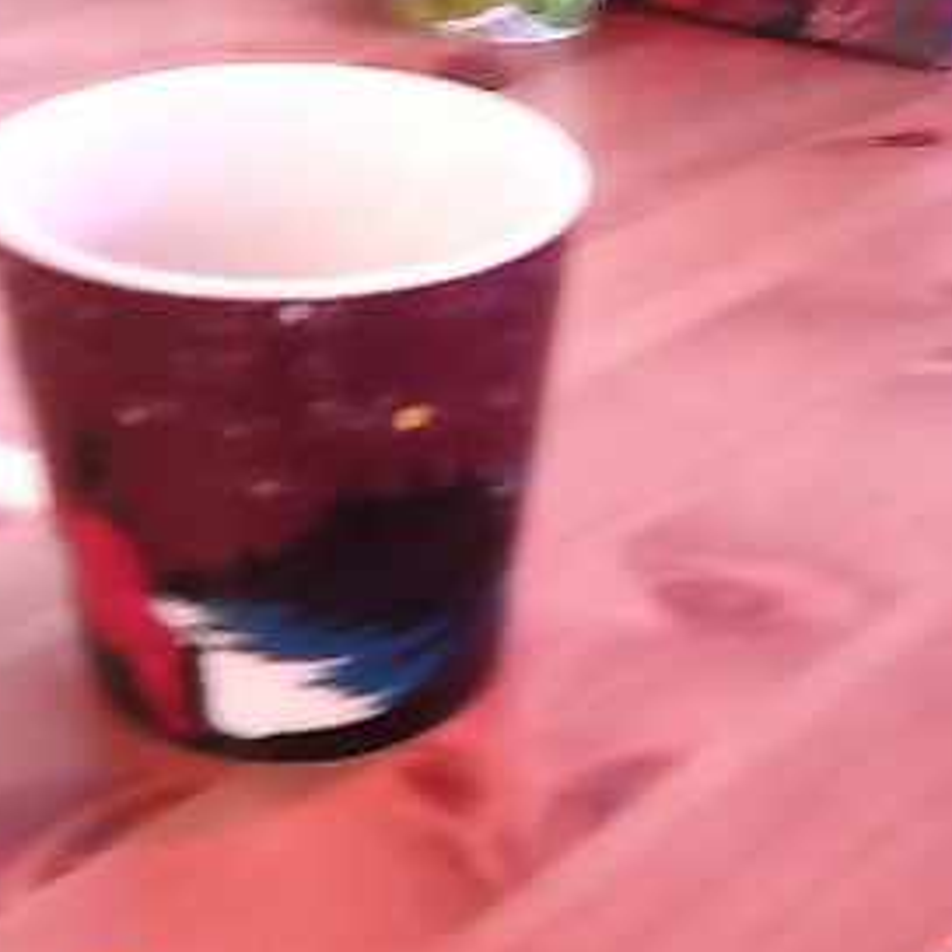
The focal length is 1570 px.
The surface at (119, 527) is 4.2 centimetres above the table.
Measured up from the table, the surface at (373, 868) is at 0.0 centimetres.
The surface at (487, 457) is 5.0 centimetres above the table.
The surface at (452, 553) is 3.5 centimetres above the table.
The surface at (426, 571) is 3.4 centimetres above the table.
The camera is 15.7 centimetres above the table.
